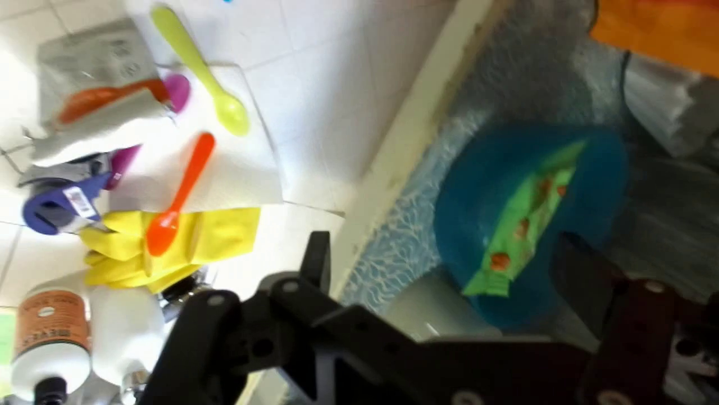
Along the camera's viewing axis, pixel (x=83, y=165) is 44 cm out.
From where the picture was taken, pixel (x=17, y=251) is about 46 cm away.
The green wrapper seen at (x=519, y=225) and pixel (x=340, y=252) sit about 9 cm from each other.
